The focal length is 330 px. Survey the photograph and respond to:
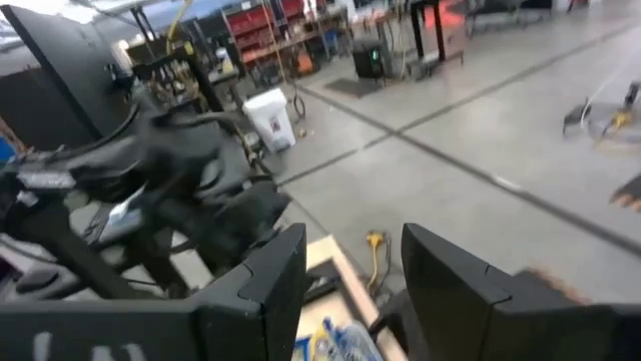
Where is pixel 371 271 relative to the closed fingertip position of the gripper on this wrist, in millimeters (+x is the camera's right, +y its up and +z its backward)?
(251, -469, -1649)

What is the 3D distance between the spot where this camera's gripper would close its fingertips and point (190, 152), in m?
0.253

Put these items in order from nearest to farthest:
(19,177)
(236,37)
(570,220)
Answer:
1. (19,177)
2. (570,220)
3. (236,37)

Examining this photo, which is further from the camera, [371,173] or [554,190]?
[371,173]

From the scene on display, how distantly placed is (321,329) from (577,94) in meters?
3.270

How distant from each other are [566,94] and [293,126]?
273.2 cm

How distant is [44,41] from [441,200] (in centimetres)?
201.0

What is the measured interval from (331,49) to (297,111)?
6.332 feet

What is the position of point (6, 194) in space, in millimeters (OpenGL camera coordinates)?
(-422, -16, -425)

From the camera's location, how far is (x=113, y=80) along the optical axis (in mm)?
958

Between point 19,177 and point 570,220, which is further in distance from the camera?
point 570,220

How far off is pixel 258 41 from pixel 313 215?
407.9 cm

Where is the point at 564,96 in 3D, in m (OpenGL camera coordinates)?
(2.091, 0.737, -2.765)

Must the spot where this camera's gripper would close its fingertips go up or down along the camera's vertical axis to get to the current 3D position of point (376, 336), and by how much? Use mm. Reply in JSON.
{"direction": "down", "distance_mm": 244}

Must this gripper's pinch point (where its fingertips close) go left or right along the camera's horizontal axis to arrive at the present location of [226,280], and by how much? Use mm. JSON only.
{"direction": "left", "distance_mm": 31}

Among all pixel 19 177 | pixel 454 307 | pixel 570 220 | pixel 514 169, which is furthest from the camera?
pixel 514 169

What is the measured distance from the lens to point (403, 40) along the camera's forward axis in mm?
4461

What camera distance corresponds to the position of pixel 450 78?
3.858 m

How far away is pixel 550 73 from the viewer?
127.34 inches

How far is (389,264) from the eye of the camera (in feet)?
5.781

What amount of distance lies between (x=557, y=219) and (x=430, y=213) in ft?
2.157

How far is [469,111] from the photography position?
3034mm

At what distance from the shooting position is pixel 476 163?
231.1 cm

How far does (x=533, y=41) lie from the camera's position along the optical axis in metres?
4.135

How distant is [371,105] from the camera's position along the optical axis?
12.585 feet

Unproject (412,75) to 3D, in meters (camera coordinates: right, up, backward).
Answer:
(1.171, 1.395, -4.233)

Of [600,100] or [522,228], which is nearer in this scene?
[522,228]
